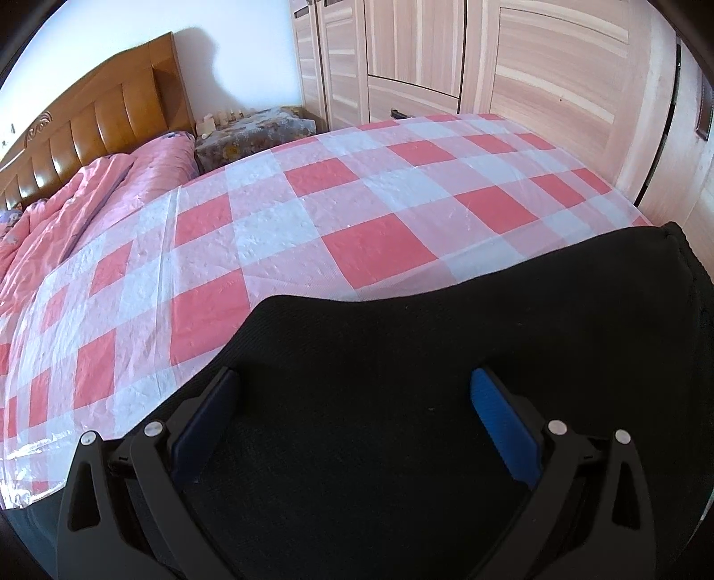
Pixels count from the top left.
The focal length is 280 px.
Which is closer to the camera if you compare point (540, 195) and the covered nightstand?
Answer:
Point (540, 195).
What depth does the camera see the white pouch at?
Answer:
No white pouch in this image.
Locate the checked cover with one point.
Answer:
(313, 214)
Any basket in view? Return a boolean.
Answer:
False
